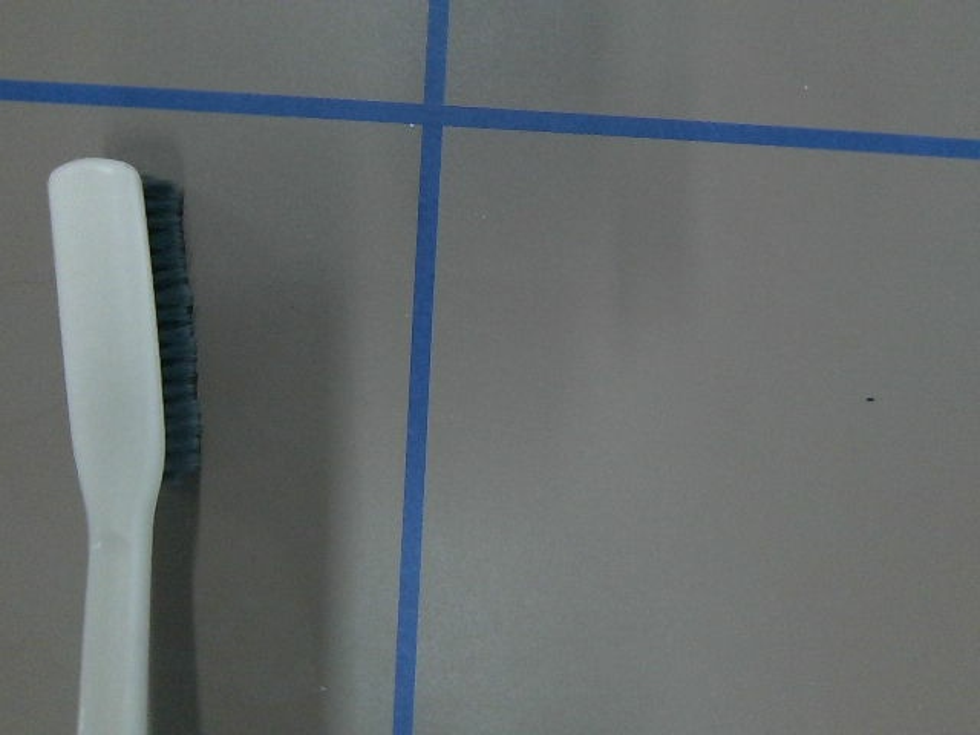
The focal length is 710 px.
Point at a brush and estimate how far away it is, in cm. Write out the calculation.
Position in the image: (117, 230)
Edges: (72, 448), (199, 441)
Apparent size = sqrt((199 - 72)^2 + (448 - 441)^2) = 127 px
Actual size: about 5.8 cm
Depth = focal length * actual size / apparent size = 710 * 5.8 / 127 = 32.4 cm
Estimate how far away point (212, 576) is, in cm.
35.1
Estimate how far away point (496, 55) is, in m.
0.350
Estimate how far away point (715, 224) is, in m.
0.357
